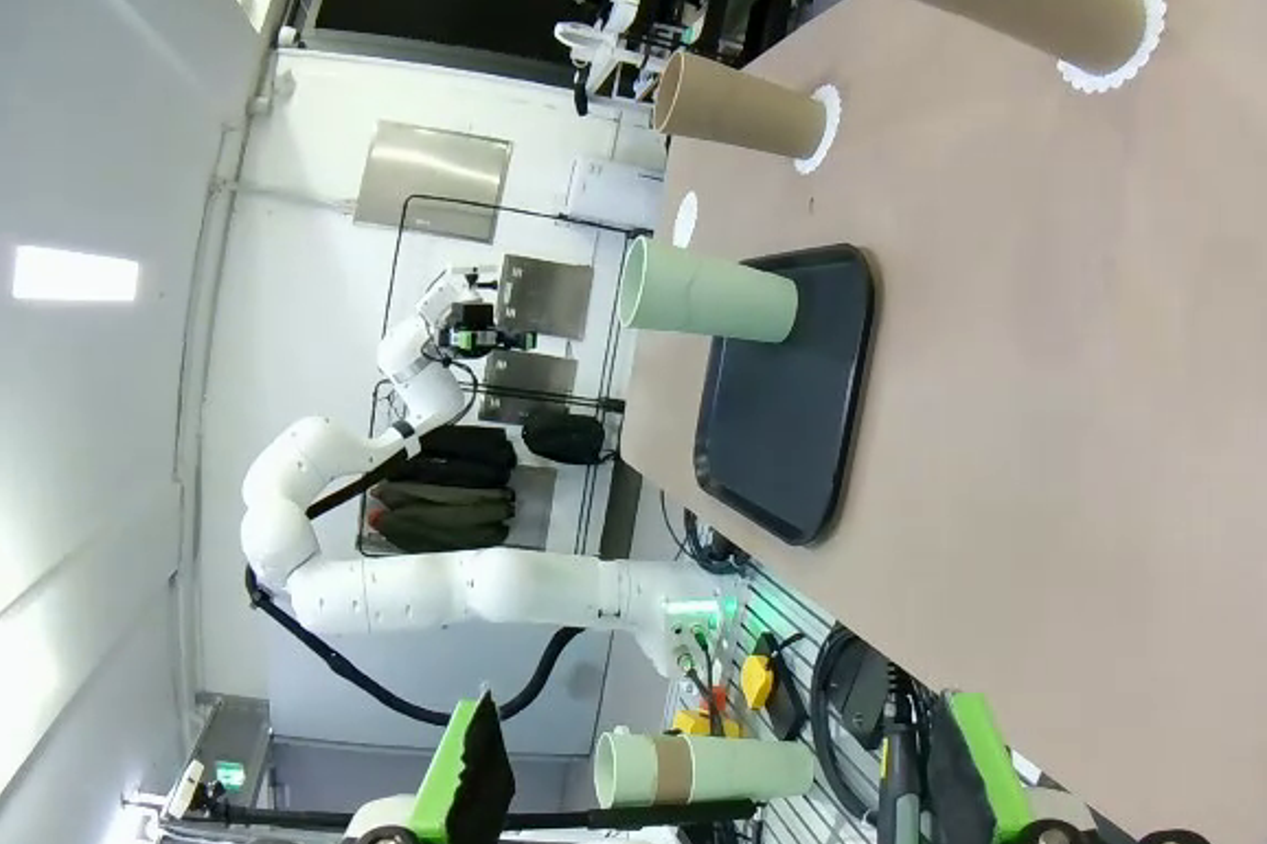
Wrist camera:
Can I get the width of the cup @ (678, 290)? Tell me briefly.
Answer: My estimate is 2.8 inches.
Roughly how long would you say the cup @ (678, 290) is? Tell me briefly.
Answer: Looks like 6.9 inches.
